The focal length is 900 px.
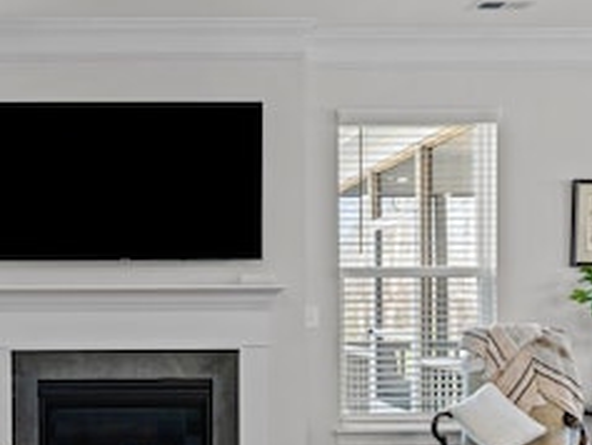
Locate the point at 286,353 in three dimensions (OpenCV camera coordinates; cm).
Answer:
(-6, 70, 483)

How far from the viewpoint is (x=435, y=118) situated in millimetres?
5219

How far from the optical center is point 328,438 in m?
4.99

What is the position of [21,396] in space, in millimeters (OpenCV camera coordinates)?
(-1425, 903, 4504)

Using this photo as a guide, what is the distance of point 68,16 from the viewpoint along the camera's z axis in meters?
4.54

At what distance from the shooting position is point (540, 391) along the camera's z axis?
4674 mm

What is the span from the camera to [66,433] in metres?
4.56

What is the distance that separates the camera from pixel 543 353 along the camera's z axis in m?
4.76

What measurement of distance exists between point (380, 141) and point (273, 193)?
0.72 m

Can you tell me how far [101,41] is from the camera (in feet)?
15.4

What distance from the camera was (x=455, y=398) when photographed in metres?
5.16

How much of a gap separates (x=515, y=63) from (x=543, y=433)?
6.64 ft

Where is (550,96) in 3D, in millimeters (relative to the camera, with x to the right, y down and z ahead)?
(1341, -664, 5395)

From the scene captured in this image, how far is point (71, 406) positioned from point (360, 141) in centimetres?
213

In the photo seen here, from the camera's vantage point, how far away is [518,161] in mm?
5339

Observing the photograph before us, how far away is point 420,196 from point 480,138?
44 centimetres

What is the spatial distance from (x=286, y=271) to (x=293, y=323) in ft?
0.92

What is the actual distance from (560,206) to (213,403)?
2.21 m
